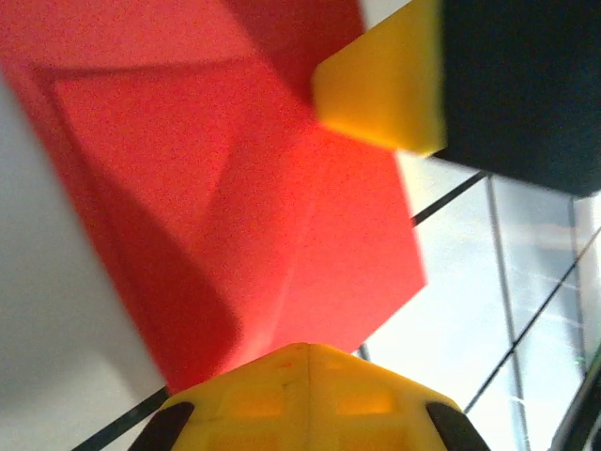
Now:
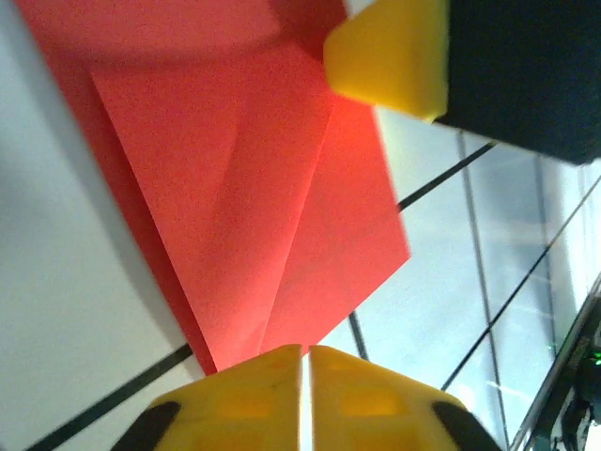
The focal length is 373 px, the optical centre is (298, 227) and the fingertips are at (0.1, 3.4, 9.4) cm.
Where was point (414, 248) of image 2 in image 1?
[431, 269]
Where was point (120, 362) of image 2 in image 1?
[80, 415]
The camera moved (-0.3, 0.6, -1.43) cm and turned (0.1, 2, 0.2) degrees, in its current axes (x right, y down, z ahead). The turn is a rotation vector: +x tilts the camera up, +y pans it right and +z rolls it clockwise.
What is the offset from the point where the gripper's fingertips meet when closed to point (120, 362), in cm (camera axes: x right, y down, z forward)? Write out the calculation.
Match in image 1: (80, 415)
Lens distortion: small
Without the rotation = (80, 415) rotated by (-0.1, -2, -0.2) degrees = (63, 421)
Parallax in y = 421 − 362 = 59 px
Pixels from centre = 421 − 227 = 194 px
Depth = (focal length × move down − pixels from centre × move ahead) / parallax = (373 × 0.6 − 194 × (-1.43)) / 59 = (223.8 − (-277.42)) / 59 = 501.22 / 59 = 8.5 cm
Right of the camera = (x − centre x) × depth / focal length = (120 − 298) × 8.5 / 373 = -4.1 cm
Down from the camera = (y − centre y) × depth / focal length = (362 − 227) × 8.5 / 373 = 3.1 cm
From the fingertips = (right, down, depth) − fingertips = (-4.1, 3.1, 8.5) − (0.1, 3.4, 9.4) = (-4.2, -0.3, -0.9) cm
Between the fingers? maybe
